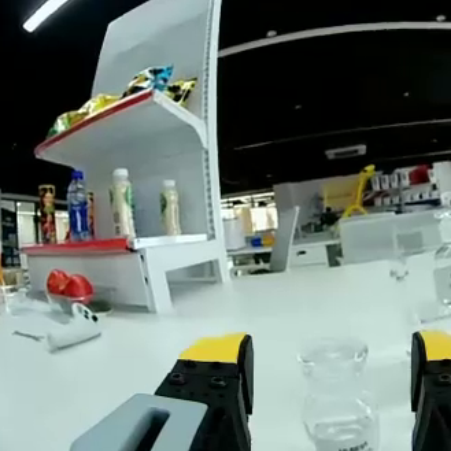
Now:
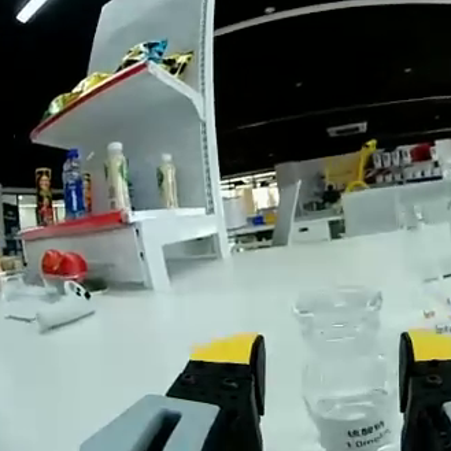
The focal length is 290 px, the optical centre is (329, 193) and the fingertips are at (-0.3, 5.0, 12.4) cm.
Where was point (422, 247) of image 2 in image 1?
[409, 293]
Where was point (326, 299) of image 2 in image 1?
[324, 350]
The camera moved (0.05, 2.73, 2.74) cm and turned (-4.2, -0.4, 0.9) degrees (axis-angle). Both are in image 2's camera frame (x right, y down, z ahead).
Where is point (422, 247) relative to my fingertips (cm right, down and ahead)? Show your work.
Same point in image 1: (409, 293)
Lens distortion: too large to triangulate
Depth ≈ 21.1 cm
Right of the camera ≈ 7.1 cm
Down from the camera ≈ 4.1 cm
Offset = (right, down, depth) − fingertips = (7.1, 4.1, 21.1) − (-0.3, 5.0, 12.4) = (7.4, -0.9, 8.7) cm
Between the fingers? no
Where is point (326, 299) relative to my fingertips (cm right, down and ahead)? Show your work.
Same point in image 1: (324, 350)
Lens distortion: too large to triangulate
Depth ≈ 11.6 cm
Right of the camera ≈ -0.1 cm
Down from the camera ≈ 4.5 cm
Offset = (right, down, depth) − fingertips = (-0.1, 4.5, 11.6) − (-0.3, 5.0, 12.4) = (0.2, -0.5, -0.8) cm
Between the fingers? yes
